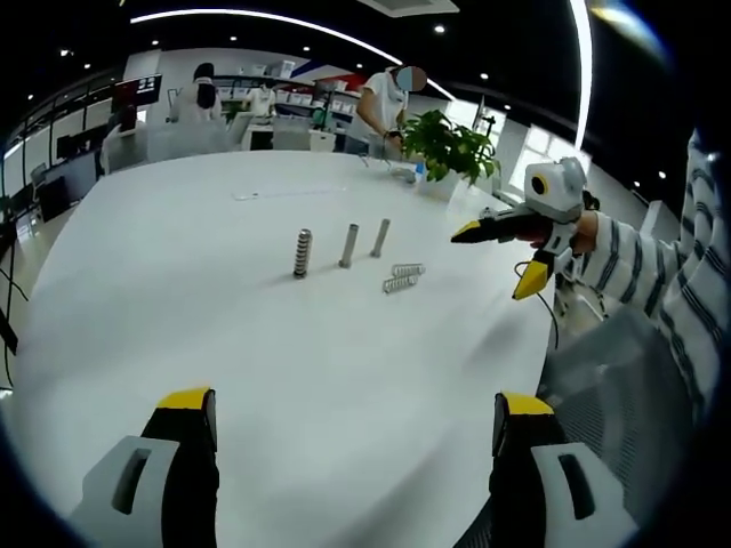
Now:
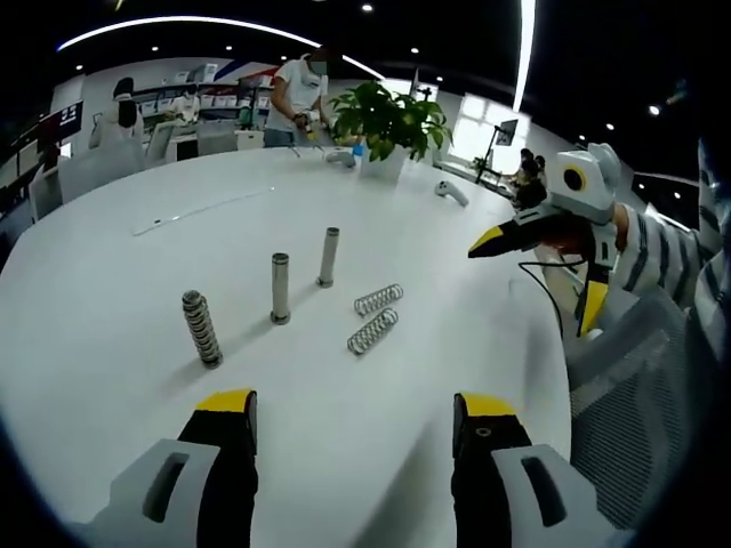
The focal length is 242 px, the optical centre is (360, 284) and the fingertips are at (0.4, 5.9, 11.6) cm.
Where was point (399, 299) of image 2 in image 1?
[421, 274]
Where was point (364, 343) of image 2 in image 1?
[393, 288]
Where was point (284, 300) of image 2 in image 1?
[350, 254]
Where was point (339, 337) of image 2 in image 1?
[378, 283]
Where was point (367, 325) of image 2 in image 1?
[396, 279]
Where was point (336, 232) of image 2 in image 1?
[388, 222]
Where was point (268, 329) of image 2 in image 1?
[336, 269]
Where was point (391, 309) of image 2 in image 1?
[414, 277]
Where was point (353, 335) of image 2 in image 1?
[387, 281]
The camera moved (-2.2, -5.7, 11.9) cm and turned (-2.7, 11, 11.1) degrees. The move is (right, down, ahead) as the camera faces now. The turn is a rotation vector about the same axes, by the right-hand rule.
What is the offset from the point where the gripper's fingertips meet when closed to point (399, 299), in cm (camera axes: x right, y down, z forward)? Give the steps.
Match in image 1: (421, 274)
Lens distortion: small
Corrected for the turn = (421, 274) rotated by (2.7, -11, -11.1) degrees = (370, 256)
Parallax in y = 256 - 299 = -43 px
Pixels from centre = 256 - 284 = -28 px
Depth = (focal length * move down - pixels from centre * move ahead) / parallax = (242 * (-5.7) - (-28) * 11.9) / (-43) = (-1379.4 - (-333.2)) / (-43) = -1046.2 / (-43) = 24.3 cm
Right of the camera = (x - centre x) * depth / focal length = (399 - 360) * 24.3 / 242 = 3.9 cm
Down from the camera = (y - centre y) * depth / focal length = (299 - 284) * 24.3 / 242 = 1.5 cm
Offset = (right, down, depth) - fingertips = (3.9, 1.5, 24.3) - (0.4, 5.9, 11.6) = (3.5, -4.4, 12.7) cm
Is that point where the fingertips would close? no
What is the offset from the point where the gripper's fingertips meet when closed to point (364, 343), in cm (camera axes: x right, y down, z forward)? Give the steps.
Match in image 1: (393, 288)
Lens distortion: small
Corrected for the turn = (393, 288) rotated by (2.7, -11, -11.1) degrees = (346, 275)
Parallax in y = 275 - 343 = -68 px
Pixels from centre = 275 - 284 = -9 px
Depth = (focal length * move down - pixels from centre * move ahead) / parallax = (242 * (-5.7) - (-9) * 11.9) / (-68) = (-1379.4 - (-107.1)) / (-68) = -1272.3 / (-68) = 18.7 cm
Right of the camera = (x - centre x) * depth / focal length = (364 - 360) * 18.7 / 242 = 0.3 cm
Down from the camera = (y - centre y) * depth / focal length = (343 - 284) * 18.7 / 242 = 4.6 cm
Offset = (right, down, depth) - fingertips = (0.3, 4.6, 18.7) - (0.4, 5.9, 11.6) = (-0.1, -1.3, 7.1) cm
Is that point where the fingertips would close? no
